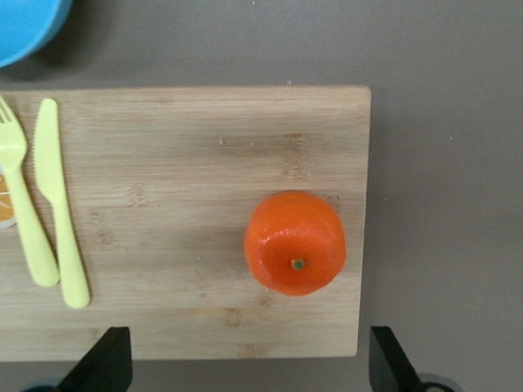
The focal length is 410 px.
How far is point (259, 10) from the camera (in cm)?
29.0
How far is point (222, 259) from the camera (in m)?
0.332
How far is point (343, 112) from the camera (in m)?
0.299
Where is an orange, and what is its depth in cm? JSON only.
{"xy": [295, 238], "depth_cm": 26.7}
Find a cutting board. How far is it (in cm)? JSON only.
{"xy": [170, 167], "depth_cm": 30.8}
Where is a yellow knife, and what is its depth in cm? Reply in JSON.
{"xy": [49, 175], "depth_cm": 30.4}
